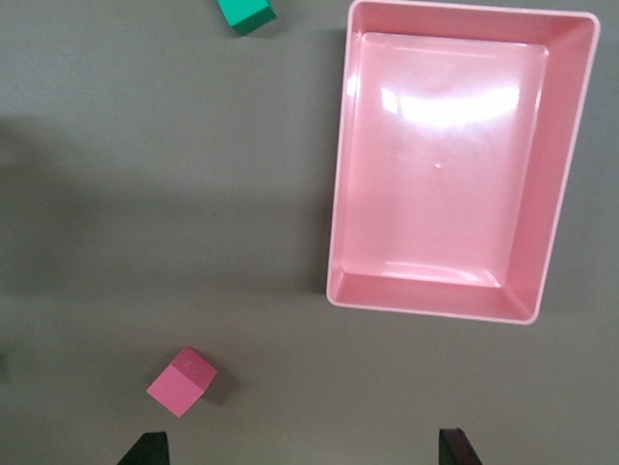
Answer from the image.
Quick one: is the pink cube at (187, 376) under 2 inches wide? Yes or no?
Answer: no
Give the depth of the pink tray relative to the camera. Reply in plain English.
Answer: Estimated at 21.6 inches.
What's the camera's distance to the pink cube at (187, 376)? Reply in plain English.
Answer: Roughly 24.6 inches from the viewpoint.
